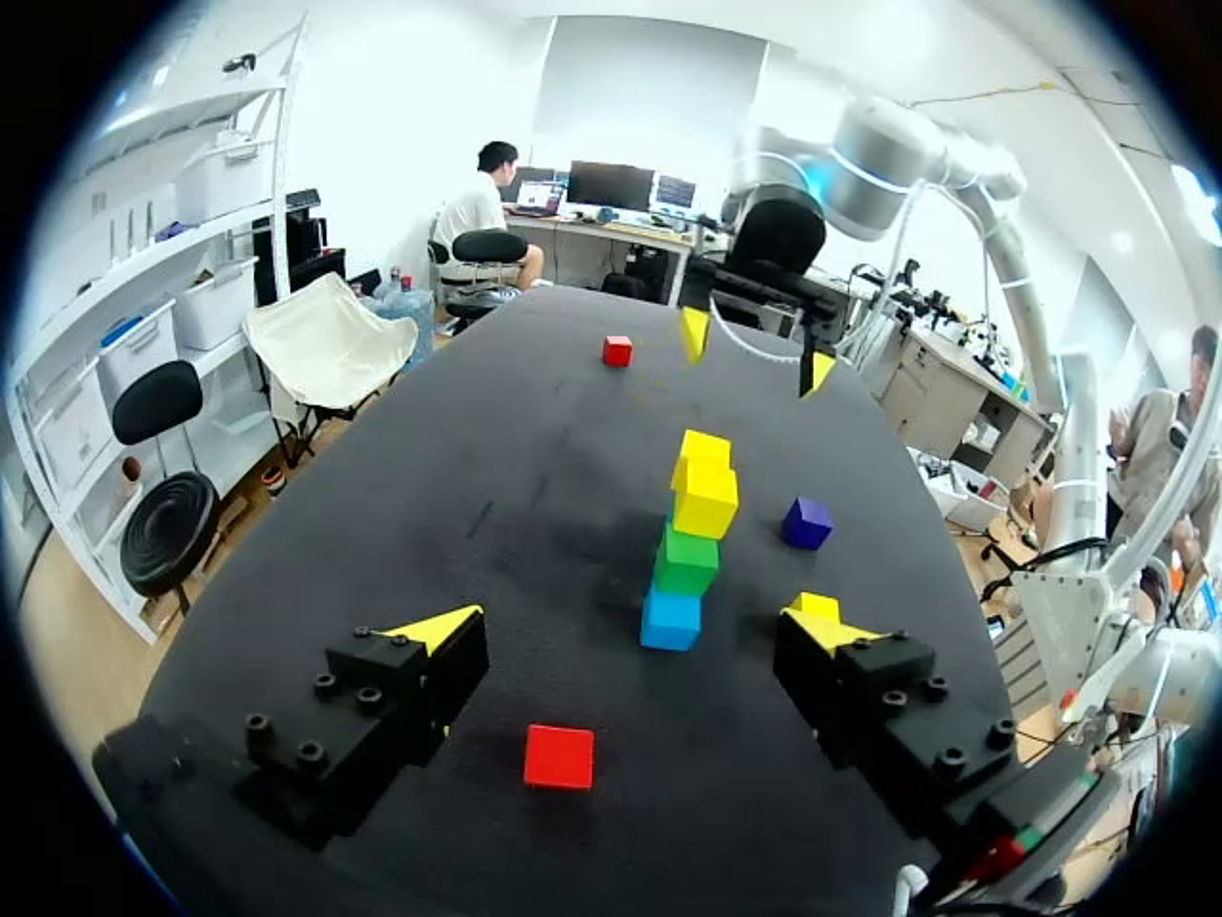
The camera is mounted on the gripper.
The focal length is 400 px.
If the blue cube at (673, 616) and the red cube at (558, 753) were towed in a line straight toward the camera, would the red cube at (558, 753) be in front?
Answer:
yes
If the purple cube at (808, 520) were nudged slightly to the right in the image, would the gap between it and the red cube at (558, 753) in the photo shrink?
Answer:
no
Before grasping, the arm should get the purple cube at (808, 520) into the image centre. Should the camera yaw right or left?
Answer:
right
